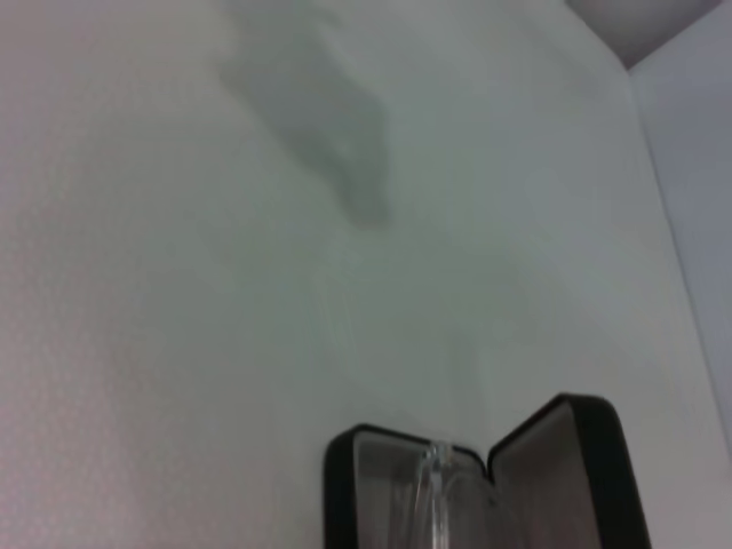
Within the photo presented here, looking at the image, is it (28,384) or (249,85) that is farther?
(249,85)

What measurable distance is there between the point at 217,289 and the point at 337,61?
157 millimetres

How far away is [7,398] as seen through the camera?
18.8 cm

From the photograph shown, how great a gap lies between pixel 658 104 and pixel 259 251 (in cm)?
51.4

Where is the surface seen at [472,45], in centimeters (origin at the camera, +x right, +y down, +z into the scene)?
(6.7, -15.6, 46.9)

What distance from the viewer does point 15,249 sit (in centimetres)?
20.4

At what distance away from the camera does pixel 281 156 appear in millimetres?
293

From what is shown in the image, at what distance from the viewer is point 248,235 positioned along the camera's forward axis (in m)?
0.264

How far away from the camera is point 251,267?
0.849 ft

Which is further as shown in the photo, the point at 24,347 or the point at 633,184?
the point at 633,184

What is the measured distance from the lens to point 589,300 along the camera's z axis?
0.442 metres

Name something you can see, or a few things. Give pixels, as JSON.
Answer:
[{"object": "case", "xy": [480, 482]}, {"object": "glasses", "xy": [434, 475]}]

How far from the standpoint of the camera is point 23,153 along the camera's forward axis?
0.217m

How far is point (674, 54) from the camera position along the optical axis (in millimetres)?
655

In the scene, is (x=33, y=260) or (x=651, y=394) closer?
(x=33, y=260)

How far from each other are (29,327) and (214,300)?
61 millimetres

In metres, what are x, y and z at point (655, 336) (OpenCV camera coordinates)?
(0.201, 0.043, 0.497)

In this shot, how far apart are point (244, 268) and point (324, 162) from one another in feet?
0.251
